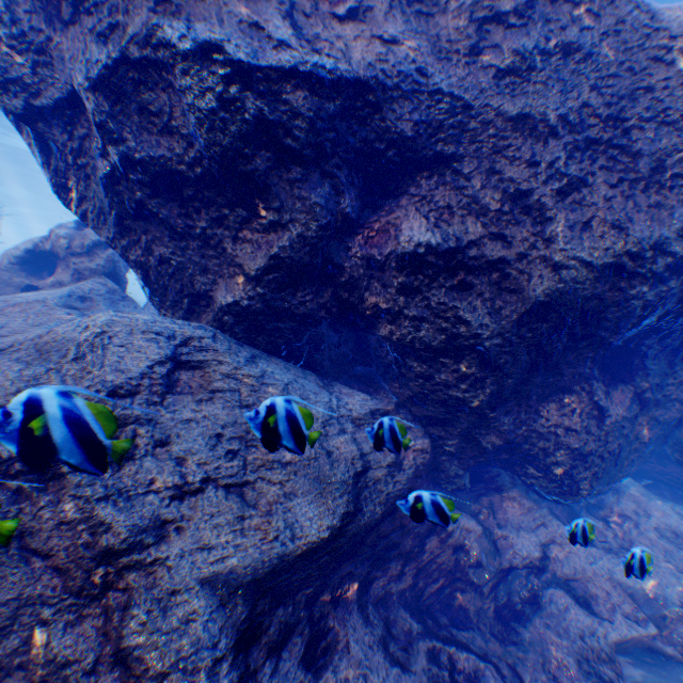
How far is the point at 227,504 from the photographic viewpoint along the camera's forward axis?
2.93 m

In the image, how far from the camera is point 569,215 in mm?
3197

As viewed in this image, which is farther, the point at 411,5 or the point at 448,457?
the point at 448,457

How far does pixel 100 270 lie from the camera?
18.7 feet

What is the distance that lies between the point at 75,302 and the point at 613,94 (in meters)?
6.82

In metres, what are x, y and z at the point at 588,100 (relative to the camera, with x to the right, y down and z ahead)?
(2.29, -2.23, 3.16)

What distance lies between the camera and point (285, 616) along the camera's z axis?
120 inches

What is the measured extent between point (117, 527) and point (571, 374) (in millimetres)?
4842

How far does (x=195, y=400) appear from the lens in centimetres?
321

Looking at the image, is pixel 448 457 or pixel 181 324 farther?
pixel 448 457

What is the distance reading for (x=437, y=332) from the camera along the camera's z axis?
11.5 ft

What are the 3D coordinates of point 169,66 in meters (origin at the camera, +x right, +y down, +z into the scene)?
(-1.38, -2.20, 2.73)

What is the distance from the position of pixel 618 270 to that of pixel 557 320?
26.4 inches

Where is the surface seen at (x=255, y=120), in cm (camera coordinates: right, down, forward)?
(-71, -184, 284)

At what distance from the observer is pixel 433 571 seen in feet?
15.3

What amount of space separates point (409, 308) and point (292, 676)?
11.0 ft

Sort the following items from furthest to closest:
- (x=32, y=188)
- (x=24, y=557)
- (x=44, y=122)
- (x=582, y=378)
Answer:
1. (x=32, y=188)
2. (x=582, y=378)
3. (x=44, y=122)
4. (x=24, y=557)

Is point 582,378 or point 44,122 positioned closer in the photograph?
point 44,122

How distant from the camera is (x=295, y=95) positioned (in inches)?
113

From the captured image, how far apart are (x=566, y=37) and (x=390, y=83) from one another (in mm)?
1675

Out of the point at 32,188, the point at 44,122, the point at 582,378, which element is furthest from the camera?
the point at 32,188

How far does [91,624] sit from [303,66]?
467 centimetres

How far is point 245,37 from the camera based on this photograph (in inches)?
110
